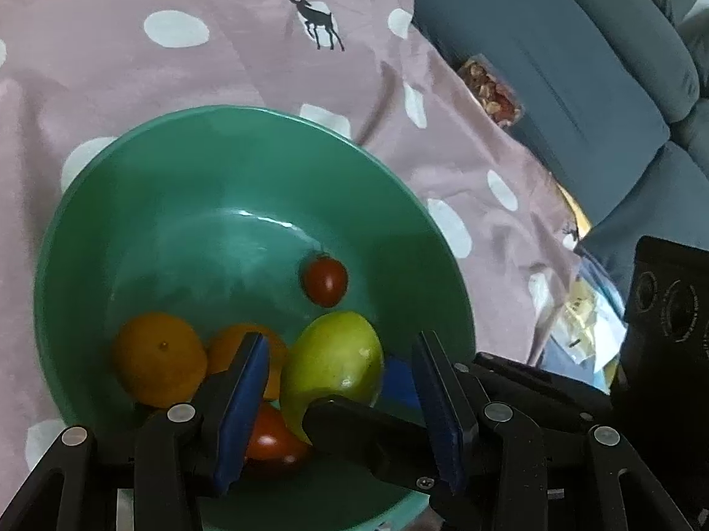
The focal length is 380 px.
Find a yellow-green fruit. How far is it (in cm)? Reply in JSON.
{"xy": [335, 356], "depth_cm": 11.2}
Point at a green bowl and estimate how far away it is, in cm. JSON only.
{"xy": [198, 218], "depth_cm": 21.5}
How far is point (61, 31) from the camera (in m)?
0.227
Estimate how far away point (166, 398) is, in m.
0.144
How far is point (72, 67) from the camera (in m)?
0.221
